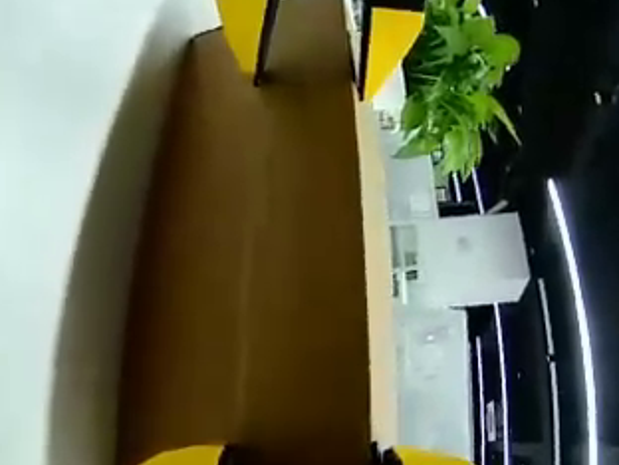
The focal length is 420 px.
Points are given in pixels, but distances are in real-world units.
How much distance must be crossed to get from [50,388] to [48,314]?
0.081 feet

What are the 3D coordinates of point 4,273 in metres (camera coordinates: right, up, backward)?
(-0.092, -0.011, -0.102)

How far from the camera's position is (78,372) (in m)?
0.125

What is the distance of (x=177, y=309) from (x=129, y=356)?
0.091 feet

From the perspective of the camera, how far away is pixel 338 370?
11.6 centimetres

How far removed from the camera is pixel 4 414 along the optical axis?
0.091 m

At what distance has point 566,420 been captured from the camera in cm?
364.8

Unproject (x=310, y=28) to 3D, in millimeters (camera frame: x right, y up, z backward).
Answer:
(1, 106, -199)

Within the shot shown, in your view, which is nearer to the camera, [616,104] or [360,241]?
[360,241]

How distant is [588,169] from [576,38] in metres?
1.220

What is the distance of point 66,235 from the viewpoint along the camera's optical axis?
5.13 inches

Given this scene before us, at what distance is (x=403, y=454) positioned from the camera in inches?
3.85

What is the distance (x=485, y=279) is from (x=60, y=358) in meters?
5.847

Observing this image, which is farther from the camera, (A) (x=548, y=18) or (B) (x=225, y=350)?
(A) (x=548, y=18)

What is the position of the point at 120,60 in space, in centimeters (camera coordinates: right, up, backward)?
(-8.5, 8.0, -16.6)

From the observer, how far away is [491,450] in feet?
15.781

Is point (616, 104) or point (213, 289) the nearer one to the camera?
point (213, 289)

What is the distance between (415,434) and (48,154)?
1.090 m

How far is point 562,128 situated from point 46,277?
4.472m

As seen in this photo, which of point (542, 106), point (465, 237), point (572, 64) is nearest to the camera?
point (572, 64)

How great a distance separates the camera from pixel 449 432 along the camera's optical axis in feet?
3.222

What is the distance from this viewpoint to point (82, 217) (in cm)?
13.9

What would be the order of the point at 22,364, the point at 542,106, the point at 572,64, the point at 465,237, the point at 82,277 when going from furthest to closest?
the point at 465,237 > the point at 542,106 > the point at 572,64 > the point at 82,277 > the point at 22,364
